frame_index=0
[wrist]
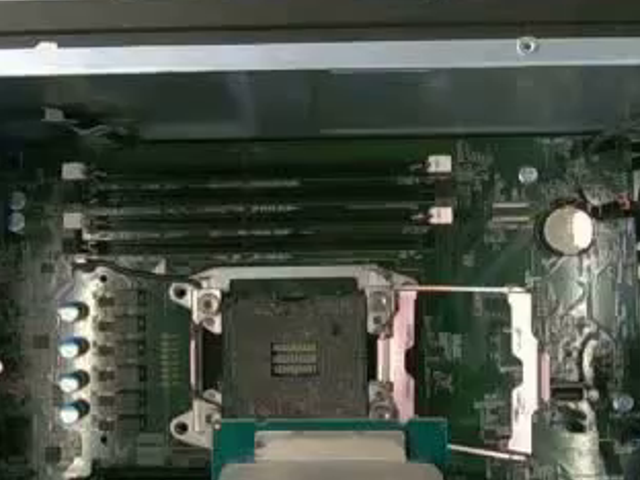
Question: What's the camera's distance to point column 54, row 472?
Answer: 0.333 meters

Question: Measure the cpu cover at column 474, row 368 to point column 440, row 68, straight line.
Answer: 0.175 meters

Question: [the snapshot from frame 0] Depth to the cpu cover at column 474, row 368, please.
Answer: 0.340 meters

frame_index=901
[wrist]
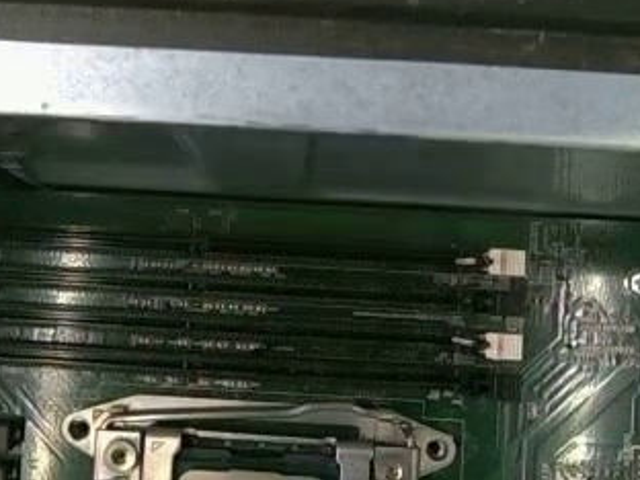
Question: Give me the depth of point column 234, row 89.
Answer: 0.069 meters

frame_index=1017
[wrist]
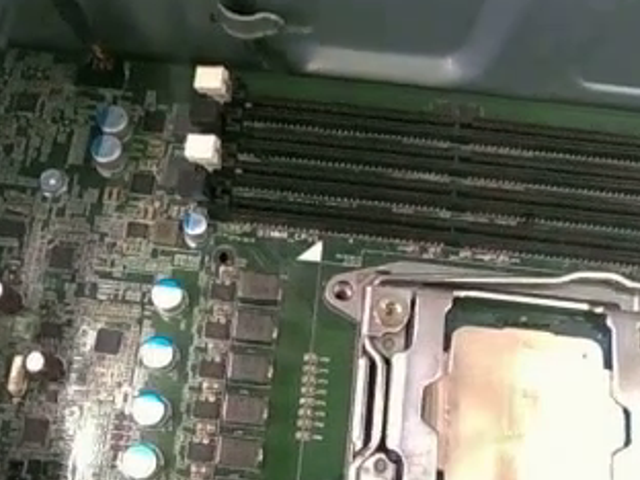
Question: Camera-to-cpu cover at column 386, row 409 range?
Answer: 0.203 meters

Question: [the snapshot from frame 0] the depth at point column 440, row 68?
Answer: 0.195 meters

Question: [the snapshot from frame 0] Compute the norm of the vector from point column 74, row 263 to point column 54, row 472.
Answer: 0.086 meters

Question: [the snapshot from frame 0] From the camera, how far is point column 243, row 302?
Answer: 0.336 meters

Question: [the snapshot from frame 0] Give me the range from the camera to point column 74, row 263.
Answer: 0.334 meters

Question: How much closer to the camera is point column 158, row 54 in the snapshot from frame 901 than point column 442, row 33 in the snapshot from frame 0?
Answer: 0.125 meters

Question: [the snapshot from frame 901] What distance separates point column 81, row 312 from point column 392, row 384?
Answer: 0.084 meters

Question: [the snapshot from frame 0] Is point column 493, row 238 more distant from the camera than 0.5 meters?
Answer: no

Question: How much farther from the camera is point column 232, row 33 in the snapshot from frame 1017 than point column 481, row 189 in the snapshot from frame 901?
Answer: 0.033 meters

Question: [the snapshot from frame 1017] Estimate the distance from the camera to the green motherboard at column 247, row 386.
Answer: 0.206 meters

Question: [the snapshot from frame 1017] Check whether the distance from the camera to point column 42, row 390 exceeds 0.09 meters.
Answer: yes

